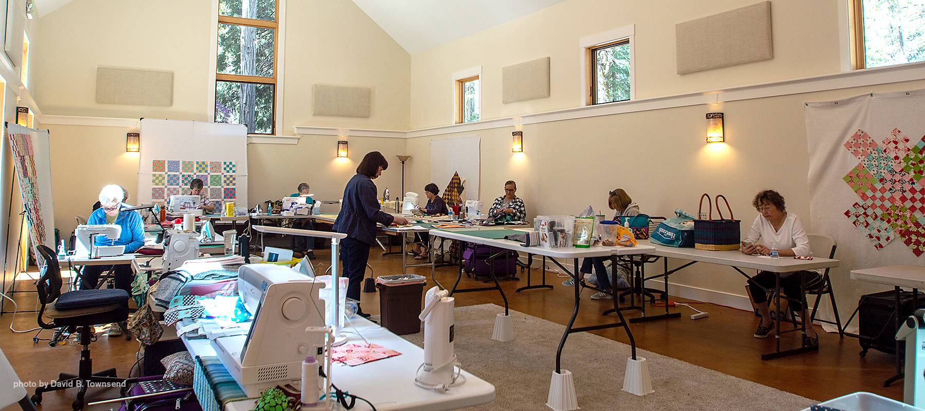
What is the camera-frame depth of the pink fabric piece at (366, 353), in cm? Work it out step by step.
Opposite edges: (332, 354), (401, 354)
Real size across the view ≈ 23.5 cm
Size in the image = 401 - 332 = 69 px
Focal length ≈ 550 px
Distance from the camera = focal length × real size / size in the image = 550 × 23.5 / 69 = 187.3 cm
